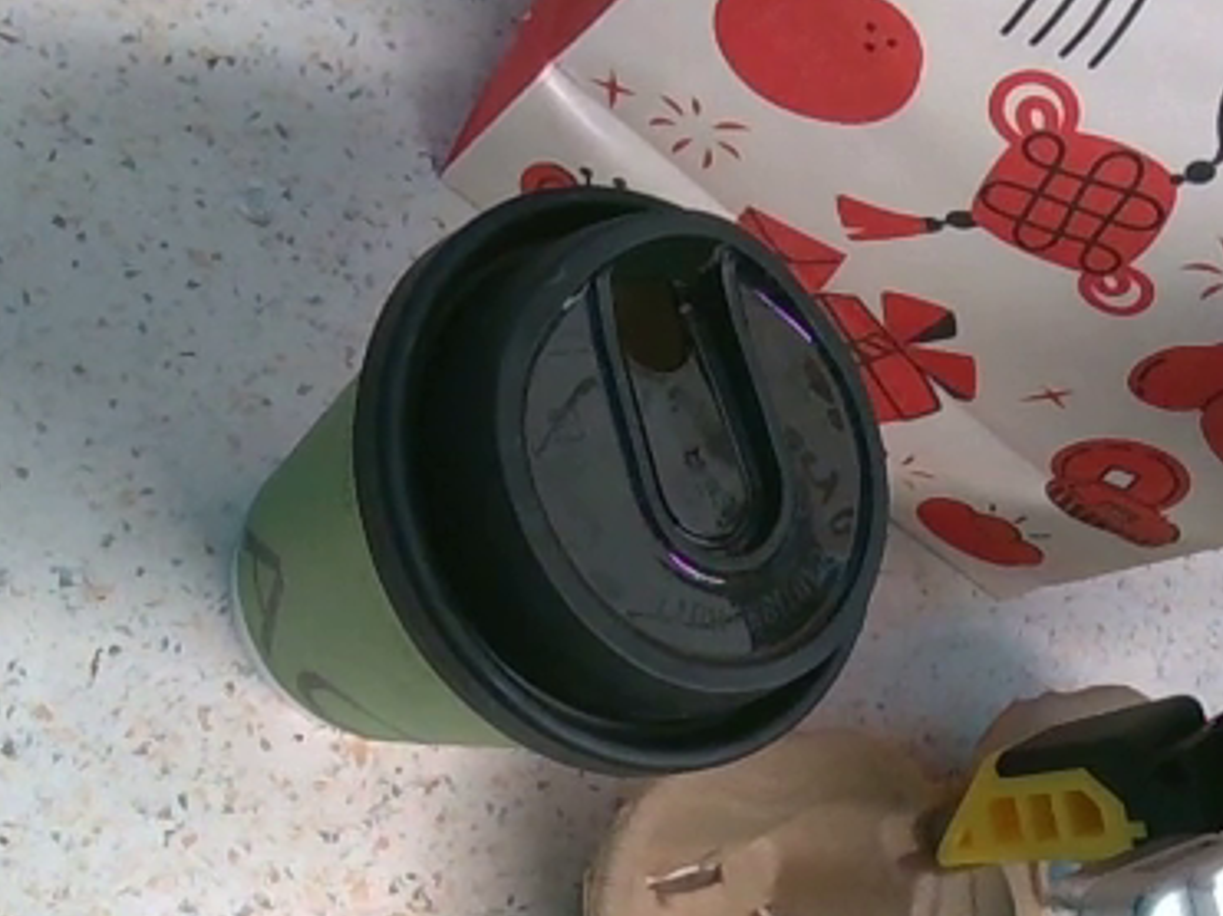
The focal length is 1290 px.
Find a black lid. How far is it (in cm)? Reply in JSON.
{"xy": [621, 459], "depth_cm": 17.4}
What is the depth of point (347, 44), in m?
0.294
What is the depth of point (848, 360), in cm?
20.3
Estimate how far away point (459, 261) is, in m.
0.176
